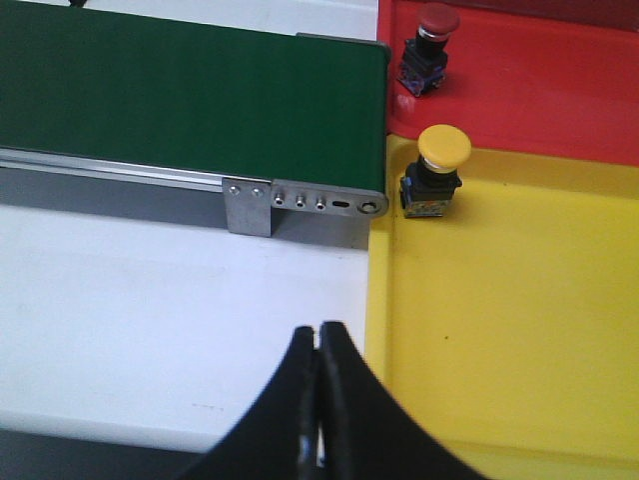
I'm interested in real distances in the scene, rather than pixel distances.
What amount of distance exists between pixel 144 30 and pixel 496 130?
31.8cm

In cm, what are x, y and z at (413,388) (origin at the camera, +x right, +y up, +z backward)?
(6.5, -10.6, -32.9)

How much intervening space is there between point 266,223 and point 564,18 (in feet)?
1.40

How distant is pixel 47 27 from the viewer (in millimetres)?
386

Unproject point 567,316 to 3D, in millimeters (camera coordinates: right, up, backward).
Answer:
(184, -65, -364)

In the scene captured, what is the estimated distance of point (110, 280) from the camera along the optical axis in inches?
14.01

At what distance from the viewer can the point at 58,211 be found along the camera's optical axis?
384 mm

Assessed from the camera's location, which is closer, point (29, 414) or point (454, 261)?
point (29, 414)

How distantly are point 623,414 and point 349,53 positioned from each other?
326 mm

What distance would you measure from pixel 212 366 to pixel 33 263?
154 mm

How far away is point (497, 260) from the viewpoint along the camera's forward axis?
38.5 centimetres

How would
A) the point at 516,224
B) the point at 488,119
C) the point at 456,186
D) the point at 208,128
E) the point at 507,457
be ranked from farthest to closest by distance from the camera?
the point at 488,119 > the point at 516,224 > the point at 456,186 > the point at 208,128 > the point at 507,457

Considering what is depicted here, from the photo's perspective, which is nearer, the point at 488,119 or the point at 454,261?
the point at 454,261

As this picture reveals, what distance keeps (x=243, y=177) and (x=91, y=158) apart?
0.10 metres

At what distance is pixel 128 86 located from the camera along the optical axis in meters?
0.36

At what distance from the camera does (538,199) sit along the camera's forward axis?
1.379ft

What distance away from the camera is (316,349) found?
9.9 cm

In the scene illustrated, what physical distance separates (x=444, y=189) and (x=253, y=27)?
0.936ft

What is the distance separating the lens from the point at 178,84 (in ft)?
1.20

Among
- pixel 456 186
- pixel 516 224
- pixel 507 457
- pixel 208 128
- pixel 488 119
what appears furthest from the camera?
pixel 488 119

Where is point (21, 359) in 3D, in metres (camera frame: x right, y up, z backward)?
(-0.191, -0.085, -0.321)

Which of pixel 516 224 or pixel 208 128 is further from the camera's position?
pixel 516 224

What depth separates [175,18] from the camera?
0.52 meters
